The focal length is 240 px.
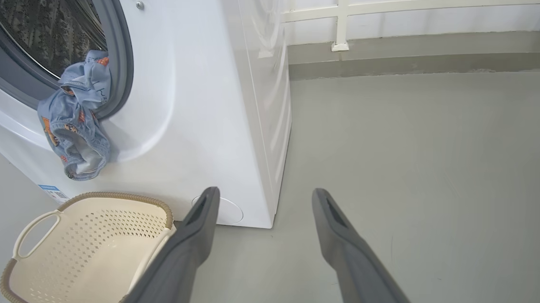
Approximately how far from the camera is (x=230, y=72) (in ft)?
0.824

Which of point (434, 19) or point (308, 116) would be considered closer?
point (308, 116)

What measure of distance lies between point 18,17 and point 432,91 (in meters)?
1.068

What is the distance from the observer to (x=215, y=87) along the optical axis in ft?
0.872

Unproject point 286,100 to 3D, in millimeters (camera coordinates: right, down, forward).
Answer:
(42, -128, 591)

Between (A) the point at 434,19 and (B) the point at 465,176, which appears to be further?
(A) the point at 434,19

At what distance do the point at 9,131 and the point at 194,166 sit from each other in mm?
355

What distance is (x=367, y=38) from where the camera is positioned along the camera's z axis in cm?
100.1

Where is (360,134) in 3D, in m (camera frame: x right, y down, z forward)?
(0.258, -0.049, 0.677)

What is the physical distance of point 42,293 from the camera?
1.211 ft

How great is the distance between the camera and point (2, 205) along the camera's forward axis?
25.69 inches

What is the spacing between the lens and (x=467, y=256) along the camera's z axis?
0.390 meters

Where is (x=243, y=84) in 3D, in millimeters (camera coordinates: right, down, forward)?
(-31, -77, 268)

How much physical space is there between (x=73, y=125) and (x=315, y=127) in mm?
583

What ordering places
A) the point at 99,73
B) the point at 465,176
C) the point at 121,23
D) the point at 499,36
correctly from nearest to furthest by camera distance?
1. the point at 121,23
2. the point at 99,73
3. the point at 465,176
4. the point at 499,36

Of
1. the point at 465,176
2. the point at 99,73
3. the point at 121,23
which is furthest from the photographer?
the point at 465,176

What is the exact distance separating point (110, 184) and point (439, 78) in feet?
3.406

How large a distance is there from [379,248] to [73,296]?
59.0 centimetres

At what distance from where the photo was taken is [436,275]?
375mm

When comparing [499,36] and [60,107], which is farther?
[499,36]

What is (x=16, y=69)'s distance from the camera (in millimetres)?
343

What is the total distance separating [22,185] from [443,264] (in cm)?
114.8

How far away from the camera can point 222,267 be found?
0.431 m
